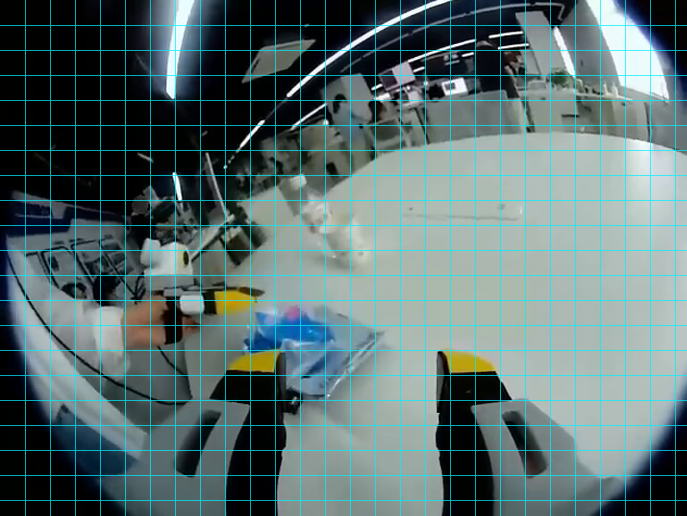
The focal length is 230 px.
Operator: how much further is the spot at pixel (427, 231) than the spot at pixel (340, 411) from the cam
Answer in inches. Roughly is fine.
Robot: about 8 inches
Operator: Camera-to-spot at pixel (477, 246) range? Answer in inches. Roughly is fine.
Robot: about 12 inches
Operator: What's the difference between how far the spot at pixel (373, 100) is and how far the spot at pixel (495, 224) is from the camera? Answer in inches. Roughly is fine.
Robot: about 81 inches
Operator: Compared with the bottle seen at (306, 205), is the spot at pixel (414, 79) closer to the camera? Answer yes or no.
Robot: no
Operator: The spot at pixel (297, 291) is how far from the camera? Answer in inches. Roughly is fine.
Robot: about 16 inches
